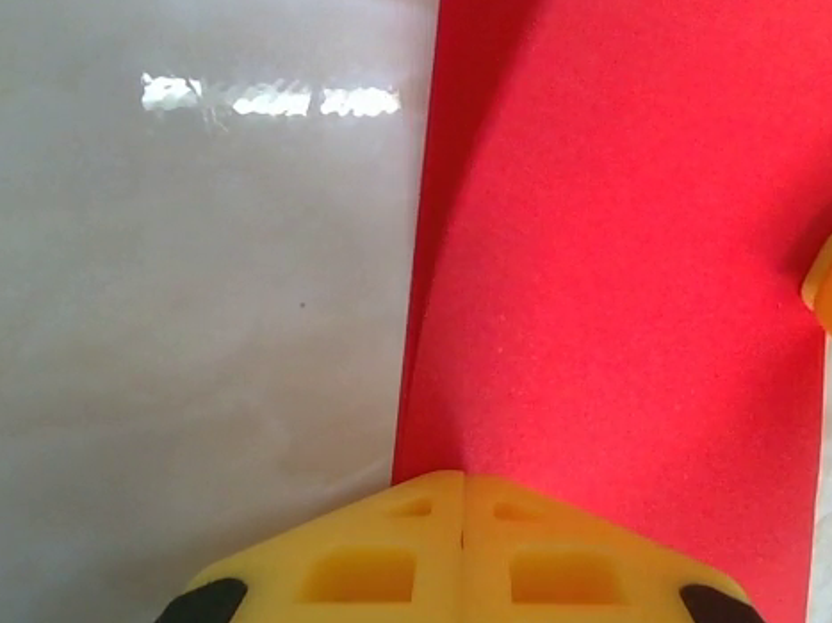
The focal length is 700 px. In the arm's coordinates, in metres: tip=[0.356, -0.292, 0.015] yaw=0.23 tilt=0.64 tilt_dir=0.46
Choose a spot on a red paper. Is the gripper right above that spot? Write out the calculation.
Red paper: at (745, 41)
Spot straight below the gripper: (464, 507)
Gap right in the picture ≈ 0.044 m
Gap up in the picture ≈ 0.060 m
Picture right, in the arm's axes = (cos(yaw), sin(yaw)) = (cos(0.23), sin(0.23)) = (0.974, 0.228)
Picture up, in the arm's axes = (-sin(yaw), cos(yaw)) = (-0.228, 0.974)
Move = gap right × picture right + gap up × picture up = 0.044 × (0.974, 0.228) + 0.060 × (-0.228, 0.974) = (0.029, 0.068) m
New position = tip + move = (0.356, -0.292) + (0.029, 0.068) = (0.385, -0.224) m
Distance to move = √(0.029² + 0.068²) = 0.074 m
Lined up (within 0.02 m)? 0.074 ≥ 0.02, so no
